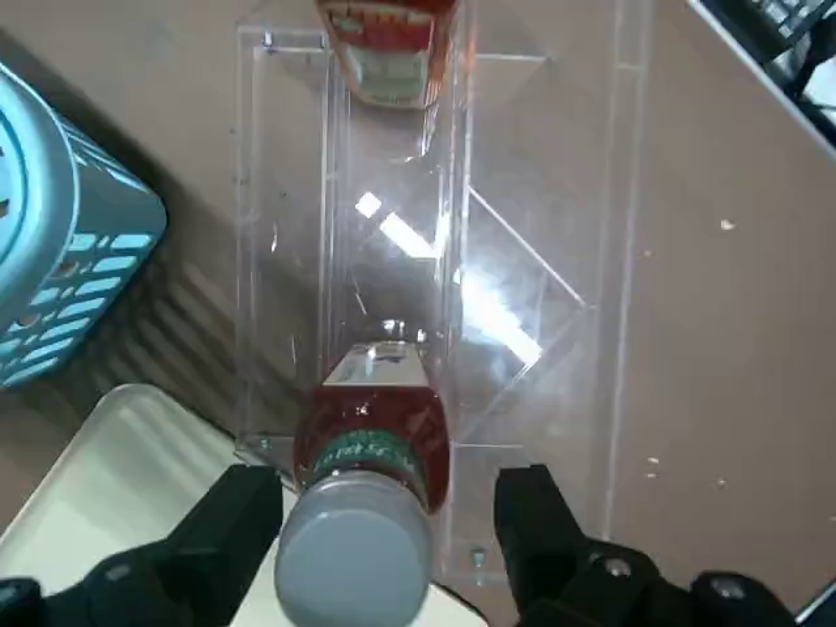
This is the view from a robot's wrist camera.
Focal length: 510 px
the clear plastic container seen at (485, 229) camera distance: 392 mm
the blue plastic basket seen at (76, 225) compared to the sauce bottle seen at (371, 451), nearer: the sauce bottle
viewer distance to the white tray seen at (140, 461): 399 mm
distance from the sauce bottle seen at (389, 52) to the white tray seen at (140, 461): 359 mm
